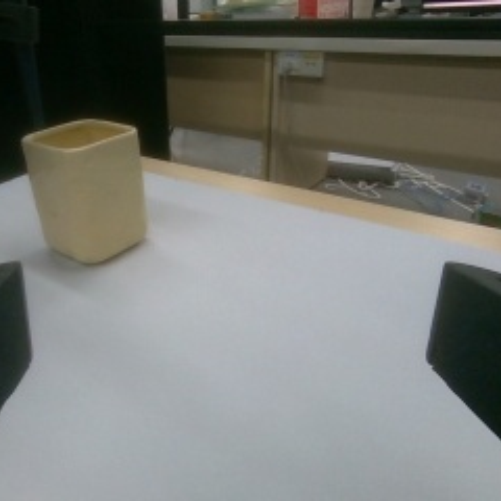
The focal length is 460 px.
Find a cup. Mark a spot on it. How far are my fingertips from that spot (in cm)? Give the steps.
Where the fingertips would meet: pixel (220, 276), depth ≈ 11.2 cm
Cup: pixel (82, 153), depth ≈ 35.7 cm
Forward = object depth - fingertip depth = 35.7 - 11.2 = 24.5 cm
Right of the fingertips ≈ -8.9 cm
Down from the fingertips ≈ -8.3 cm
Total distance = √(forward² + right² + down²) = √(24.5² + (-8.9)² + (-8.3)²) = 27.4 cm
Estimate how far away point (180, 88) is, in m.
1.930
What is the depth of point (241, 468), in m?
0.230
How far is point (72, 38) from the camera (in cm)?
128.3
